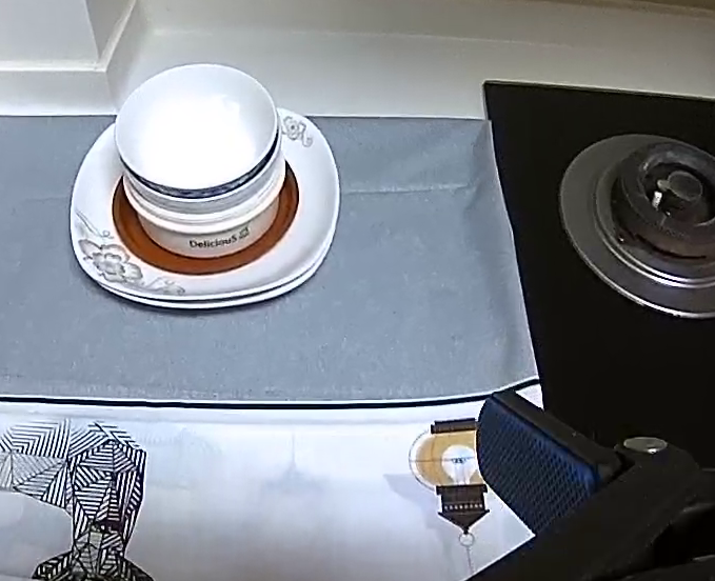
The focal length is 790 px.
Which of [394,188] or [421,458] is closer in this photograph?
[421,458]

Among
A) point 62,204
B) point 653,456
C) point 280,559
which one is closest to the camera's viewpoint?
point 653,456

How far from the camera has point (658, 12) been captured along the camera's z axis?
0.772m

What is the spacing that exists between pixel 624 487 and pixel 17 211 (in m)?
0.629

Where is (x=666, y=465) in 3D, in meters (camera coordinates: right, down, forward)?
(0.041, 0.023, 0.099)

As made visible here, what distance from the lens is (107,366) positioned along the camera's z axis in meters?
0.545

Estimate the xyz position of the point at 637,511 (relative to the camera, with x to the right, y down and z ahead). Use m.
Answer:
(0.033, 0.026, 0.088)

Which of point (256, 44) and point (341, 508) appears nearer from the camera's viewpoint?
point (341, 508)

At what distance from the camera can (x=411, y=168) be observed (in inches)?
26.41

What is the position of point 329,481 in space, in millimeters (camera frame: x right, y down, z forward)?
(-16, 122, 503)

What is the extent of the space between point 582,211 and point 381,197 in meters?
0.170

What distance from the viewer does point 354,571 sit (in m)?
0.469

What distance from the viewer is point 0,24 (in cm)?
64.9

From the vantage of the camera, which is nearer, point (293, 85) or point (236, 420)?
point (236, 420)

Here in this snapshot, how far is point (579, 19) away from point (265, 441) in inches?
21.37

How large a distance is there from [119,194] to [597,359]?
39.0 cm

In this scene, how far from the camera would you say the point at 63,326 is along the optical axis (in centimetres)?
56.3

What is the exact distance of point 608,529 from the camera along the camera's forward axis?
0.084 m

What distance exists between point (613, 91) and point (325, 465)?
485 mm

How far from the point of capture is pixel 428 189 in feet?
2.158

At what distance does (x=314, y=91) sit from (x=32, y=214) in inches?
11.27

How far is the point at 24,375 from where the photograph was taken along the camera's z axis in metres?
0.536

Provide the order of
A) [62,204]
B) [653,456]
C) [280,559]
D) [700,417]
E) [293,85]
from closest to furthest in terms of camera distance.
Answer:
[653,456]
[280,559]
[700,417]
[62,204]
[293,85]
